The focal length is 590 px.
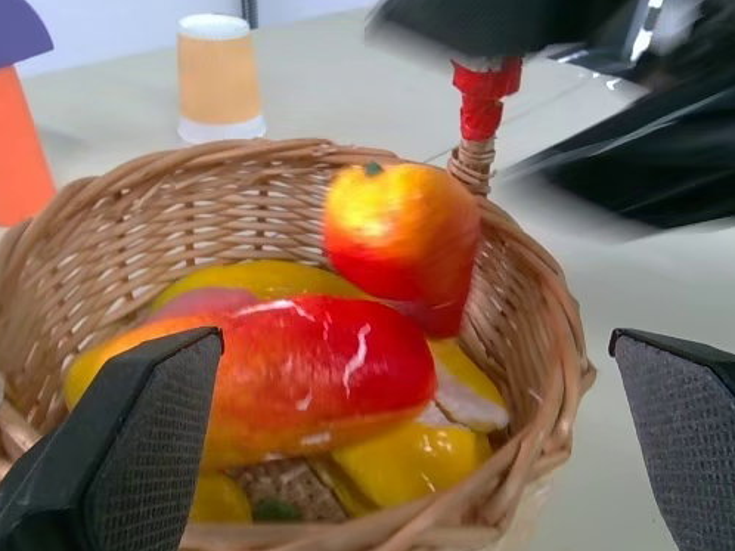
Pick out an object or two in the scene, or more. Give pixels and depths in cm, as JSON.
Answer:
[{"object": "red-orange mango", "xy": [399, 243], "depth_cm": 18.2}, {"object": "wicker basket", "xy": [512, 378], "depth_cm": 21.8}, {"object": "elongated red-yellow fruit", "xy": [291, 372], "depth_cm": 16.7}]

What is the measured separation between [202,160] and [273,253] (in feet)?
0.19

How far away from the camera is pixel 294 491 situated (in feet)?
0.66

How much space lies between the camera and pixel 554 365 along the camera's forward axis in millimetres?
175

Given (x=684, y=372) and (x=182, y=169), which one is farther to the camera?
(x=182, y=169)

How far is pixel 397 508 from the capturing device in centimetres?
12.1

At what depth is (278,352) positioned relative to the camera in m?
0.17

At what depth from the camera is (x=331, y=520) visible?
7.68 inches

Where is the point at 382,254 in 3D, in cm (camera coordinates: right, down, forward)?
(0.5, -0.6, 18.5)

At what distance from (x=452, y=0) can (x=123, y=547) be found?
0.14m

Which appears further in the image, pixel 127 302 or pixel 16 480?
pixel 127 302

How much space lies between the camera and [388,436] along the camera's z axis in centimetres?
18.8

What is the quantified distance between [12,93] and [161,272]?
0.599 ft

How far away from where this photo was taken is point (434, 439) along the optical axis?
18.9 centimetres

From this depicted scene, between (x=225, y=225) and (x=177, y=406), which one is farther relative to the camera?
(x=225, y=225)

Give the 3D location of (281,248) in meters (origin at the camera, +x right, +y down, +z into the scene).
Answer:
(-0.041, -0.012, 0.279)

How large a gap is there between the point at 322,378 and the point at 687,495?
0.11 m

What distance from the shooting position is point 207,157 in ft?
0.79
